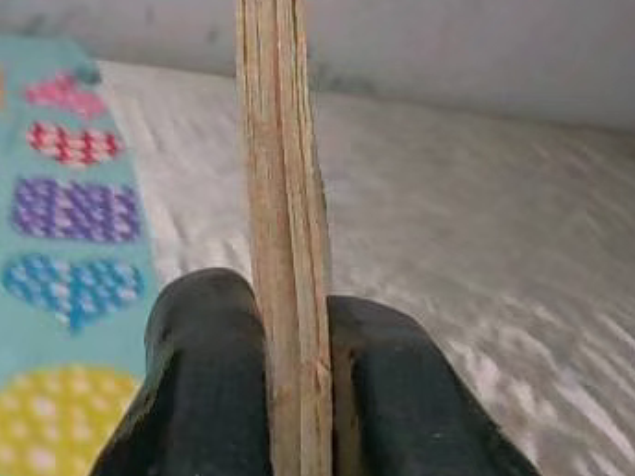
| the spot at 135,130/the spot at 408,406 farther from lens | The spot at 135,130. |
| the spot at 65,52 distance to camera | 1181 mm. |
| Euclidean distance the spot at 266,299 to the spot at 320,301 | 7 mm. |
